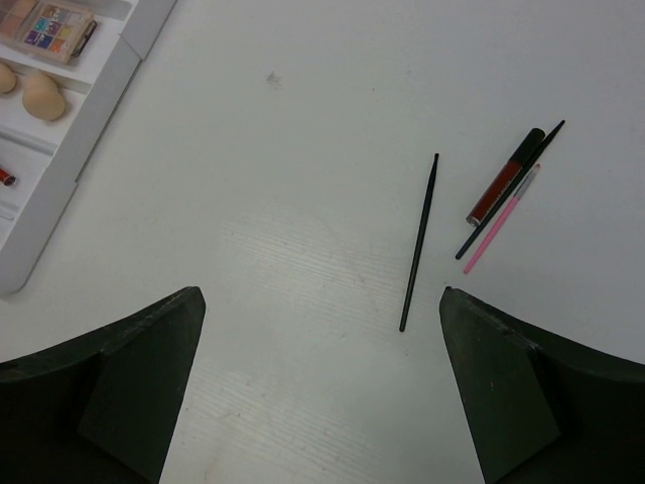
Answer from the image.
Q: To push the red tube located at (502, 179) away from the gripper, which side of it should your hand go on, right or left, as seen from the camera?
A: Left.
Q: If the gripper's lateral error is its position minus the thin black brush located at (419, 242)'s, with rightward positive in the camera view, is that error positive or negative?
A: Negative.
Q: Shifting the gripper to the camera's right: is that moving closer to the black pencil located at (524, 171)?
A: Yes.
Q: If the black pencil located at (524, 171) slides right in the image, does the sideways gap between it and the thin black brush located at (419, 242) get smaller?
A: No.
